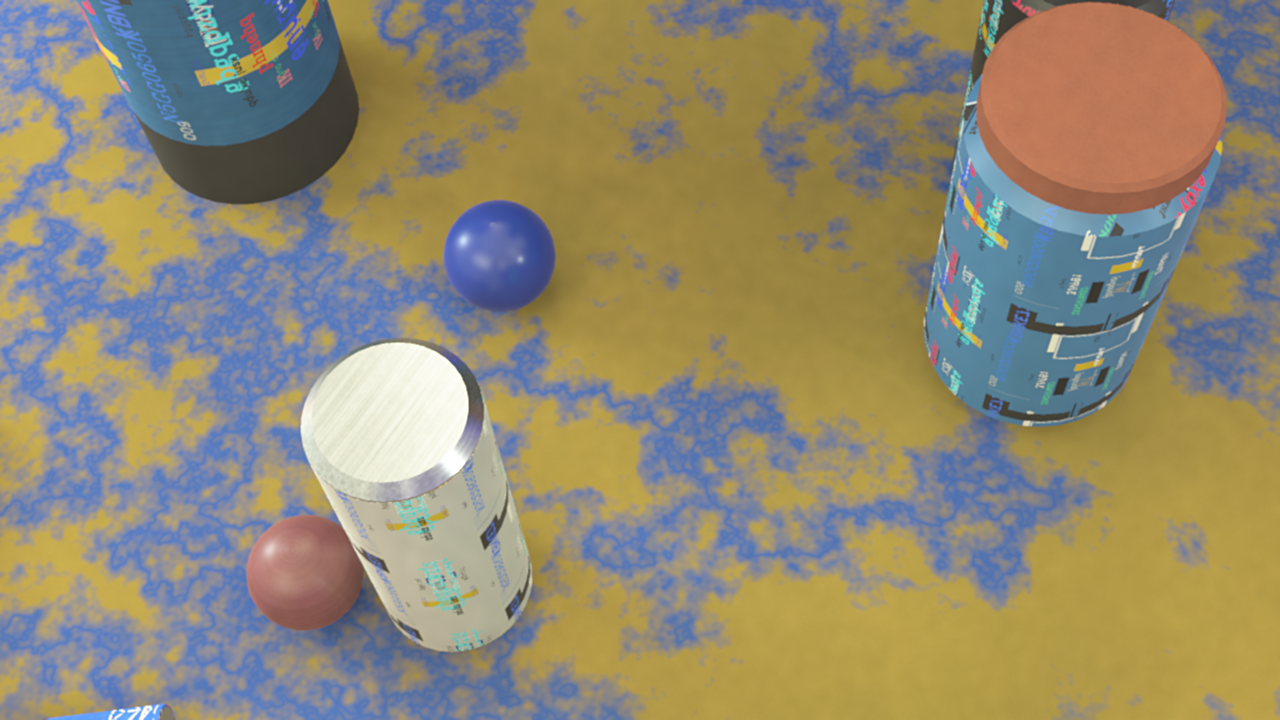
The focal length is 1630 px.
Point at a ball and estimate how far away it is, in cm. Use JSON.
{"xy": [304, 573], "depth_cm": 54.6}
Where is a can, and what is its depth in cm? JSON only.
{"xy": [420, 490], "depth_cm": 45.6}
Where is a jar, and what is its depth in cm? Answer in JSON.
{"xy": [1069, 208], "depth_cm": 48.2}
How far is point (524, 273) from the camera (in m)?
0.607
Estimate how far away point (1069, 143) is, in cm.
47.9
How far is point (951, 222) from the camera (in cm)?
53.9
